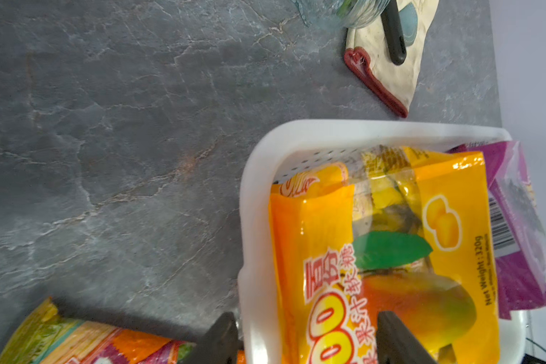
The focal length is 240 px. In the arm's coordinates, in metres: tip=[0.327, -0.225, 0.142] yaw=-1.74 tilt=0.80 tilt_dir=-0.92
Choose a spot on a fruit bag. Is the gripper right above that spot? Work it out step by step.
Fruit bag: pixel (65, 361)
Where the gripper would land: (297, 319)
Gap right in the picture ≈ -0.085 m
Gap up in the picture ≈ -0.034 m
Picture right, in the arm's axes = (cos(yaw), sin(yaw)) = (cos(-1.74), sin(-1.74)) = (-0.168, -0.986)
Picture up, in the arm's axes = (-sin(yaw), cos(yaw)) = (0.986, -0.168)
Move = gap right · picture right + gap up · picture up = -0.085 · (-0.168, -0.986) + (-0.034) · (0.986, -0.168) = (-0.019, 0.090) m
Target = tip + move = (0.327, -0.225) + (-0.019, 0.090) = (0.308, -0.135) m
Distance to move = √((-0.019)² + 0.090²) = 0.092 m
Lined up (within 0.02 m)? 0.092 ≥ 0.02, so no
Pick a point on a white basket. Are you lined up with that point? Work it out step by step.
White basket: pixel (304, 140)
Where the gripper would land: (297, 319)
Gap right in the picture ≈ 0.013 m
Gap up in the picture ≈ 0.075 m
Picture right, in the arm's axes = (cos(yaw), sin(yaw)) = (cos(-1.74), sin(-1.74)) = (-0.168, -0.986)
Picture up, in the arm's axes = (-sin(yaw), cos(yaw)) = (0.986, -0.168)
Move = gap right · picture right + gap up · picture up = 0.013 · (-0.168, -0.986) + 0.075 · (0.986, -0.168) = (0.072, -0.025) m
Target = tip + move = (0.327, -0.225) + (0.072, -0.025) = (0.399, -0.250) m
Distance to move = √(0.072² + (-0.025)²) = 0.076 m
Lined up (within 0.02 m)? 0.076 ≥ 0.02, so no
